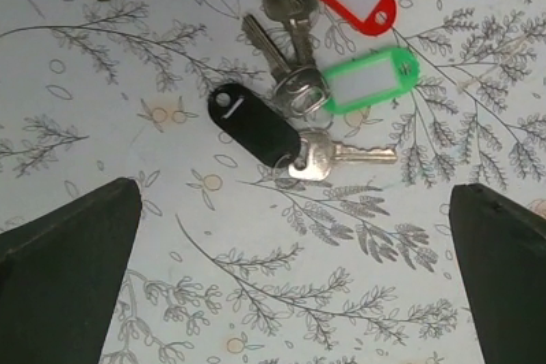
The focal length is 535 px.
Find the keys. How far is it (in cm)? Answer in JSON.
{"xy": [304, 83], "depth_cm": 24.3}
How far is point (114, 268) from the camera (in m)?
0.132
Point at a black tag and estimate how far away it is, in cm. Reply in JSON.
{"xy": [251, 122], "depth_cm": 24.2}
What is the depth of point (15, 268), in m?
0.087
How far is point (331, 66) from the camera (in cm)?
24.5
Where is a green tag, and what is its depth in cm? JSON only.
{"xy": [368, 81], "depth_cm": 24.6}
